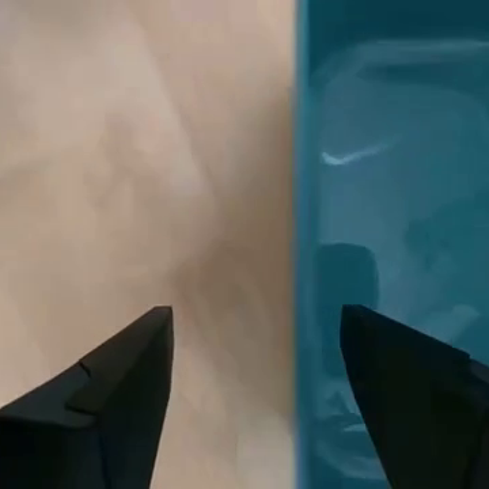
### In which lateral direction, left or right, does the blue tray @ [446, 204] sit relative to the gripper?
Should be right.

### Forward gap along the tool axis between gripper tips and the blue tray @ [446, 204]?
Still 2.9 inches.

